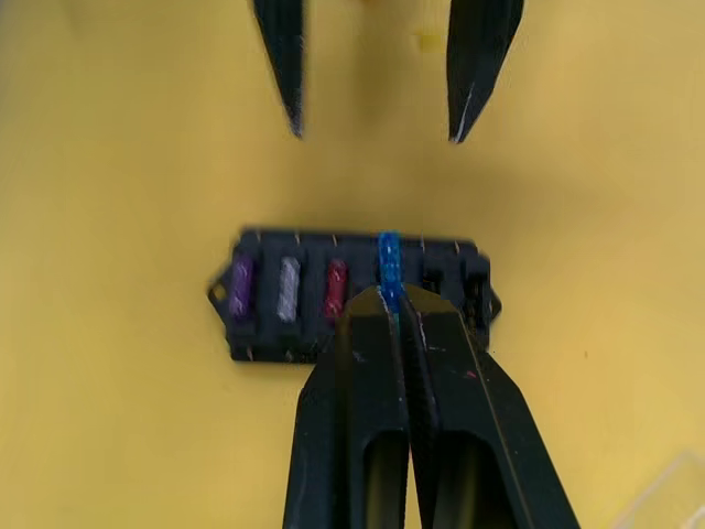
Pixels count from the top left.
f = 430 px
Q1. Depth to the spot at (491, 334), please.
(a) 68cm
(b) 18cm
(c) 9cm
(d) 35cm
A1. b

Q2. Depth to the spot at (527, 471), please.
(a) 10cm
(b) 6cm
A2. b

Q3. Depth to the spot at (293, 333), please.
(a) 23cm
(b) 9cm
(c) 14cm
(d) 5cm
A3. c

